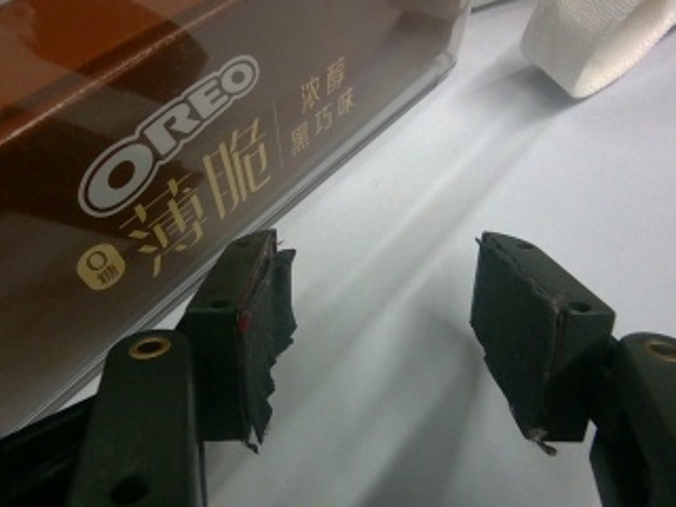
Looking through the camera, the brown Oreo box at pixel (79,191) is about 7.4 centimetres away.
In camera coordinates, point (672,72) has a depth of 16.7 centimetres.
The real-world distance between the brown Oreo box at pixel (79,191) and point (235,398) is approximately 4.2 centimetres.
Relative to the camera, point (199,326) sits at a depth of 6.5 centimetres.
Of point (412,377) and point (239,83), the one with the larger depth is point (412,377).
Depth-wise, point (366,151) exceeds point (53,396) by 5.7 centimetres.
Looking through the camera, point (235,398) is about 6.5 centimetres away.
